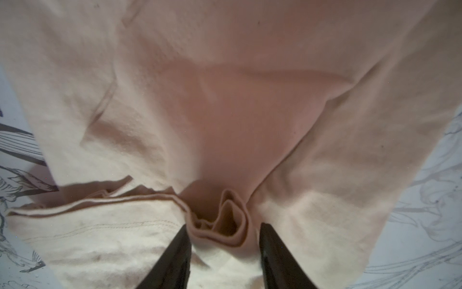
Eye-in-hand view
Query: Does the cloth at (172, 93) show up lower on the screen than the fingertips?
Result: No
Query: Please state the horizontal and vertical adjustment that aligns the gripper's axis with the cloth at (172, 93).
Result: 30 millimetres to the left, 71 millimetres up
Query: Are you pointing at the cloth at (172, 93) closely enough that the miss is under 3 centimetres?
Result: No
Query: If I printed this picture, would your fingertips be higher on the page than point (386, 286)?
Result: Yes
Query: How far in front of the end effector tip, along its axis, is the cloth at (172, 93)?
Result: 24 millimetres
